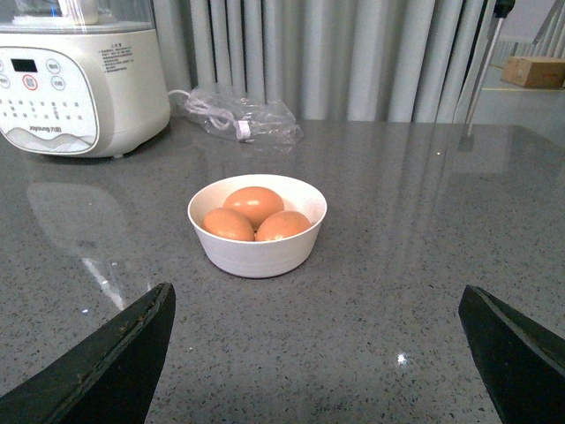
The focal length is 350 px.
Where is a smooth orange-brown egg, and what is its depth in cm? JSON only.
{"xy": [224, 223], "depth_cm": 28.7}
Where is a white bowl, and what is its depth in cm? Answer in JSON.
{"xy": [252, 260], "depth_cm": 27.0}
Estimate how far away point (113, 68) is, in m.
0.448
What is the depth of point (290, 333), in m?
0.244
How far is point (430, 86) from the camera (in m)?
0.672
